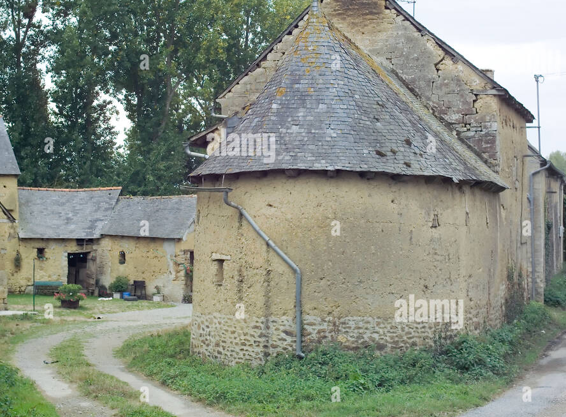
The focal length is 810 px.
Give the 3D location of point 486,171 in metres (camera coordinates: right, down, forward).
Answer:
(4.49, -0.83, 18.18)

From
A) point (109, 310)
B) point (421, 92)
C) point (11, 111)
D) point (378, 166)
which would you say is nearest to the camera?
point (378, 166)

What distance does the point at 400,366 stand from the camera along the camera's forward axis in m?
14.3

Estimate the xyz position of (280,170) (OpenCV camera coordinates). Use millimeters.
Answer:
(-52, -682, 14392)

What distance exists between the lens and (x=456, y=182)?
50.9ft

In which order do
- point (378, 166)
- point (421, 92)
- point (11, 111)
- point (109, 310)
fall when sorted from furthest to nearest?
point (11, 111) > point (109, 310) > point (421, 92) > point (378, 166)

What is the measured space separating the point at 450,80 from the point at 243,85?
5.02 metres

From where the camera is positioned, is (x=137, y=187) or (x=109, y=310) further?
(x=137, y=187)

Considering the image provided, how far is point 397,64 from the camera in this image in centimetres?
1987

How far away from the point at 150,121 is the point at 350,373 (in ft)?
106

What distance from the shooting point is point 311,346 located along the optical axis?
47.0 feet

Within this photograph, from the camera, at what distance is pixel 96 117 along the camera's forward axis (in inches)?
1741

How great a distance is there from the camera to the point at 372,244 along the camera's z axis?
47.6ft

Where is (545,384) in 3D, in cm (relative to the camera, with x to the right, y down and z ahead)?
(452, 302, 1437)

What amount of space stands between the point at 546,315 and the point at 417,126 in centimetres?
907

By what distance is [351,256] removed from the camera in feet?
47.1

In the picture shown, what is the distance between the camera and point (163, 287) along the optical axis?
3435 cm

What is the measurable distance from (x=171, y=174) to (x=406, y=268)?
2916 cm

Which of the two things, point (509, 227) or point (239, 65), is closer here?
point (509, 227)

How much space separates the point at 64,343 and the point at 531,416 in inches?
492

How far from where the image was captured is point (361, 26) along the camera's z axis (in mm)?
20134

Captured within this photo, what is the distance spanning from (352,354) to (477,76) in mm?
8347

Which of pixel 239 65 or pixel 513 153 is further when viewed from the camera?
pixel 239 65
